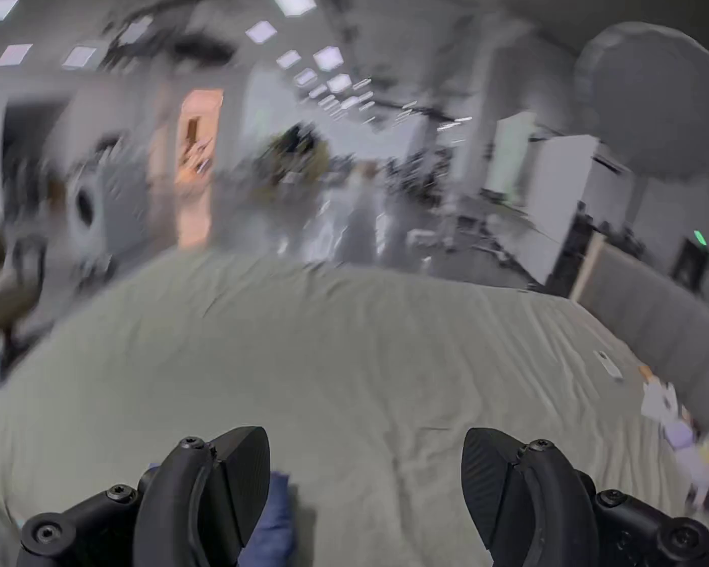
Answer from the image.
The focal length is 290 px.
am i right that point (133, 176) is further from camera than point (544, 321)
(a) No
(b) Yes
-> b
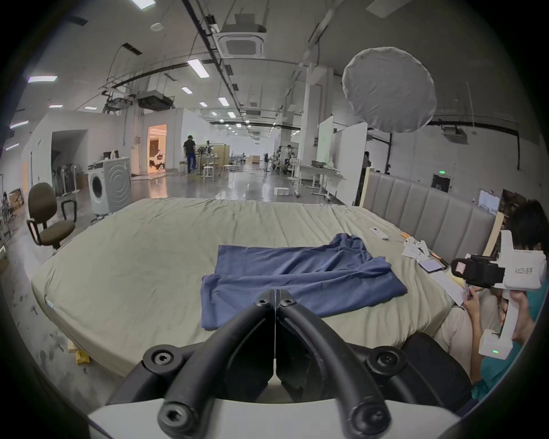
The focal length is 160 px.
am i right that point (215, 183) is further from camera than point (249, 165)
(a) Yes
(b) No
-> b
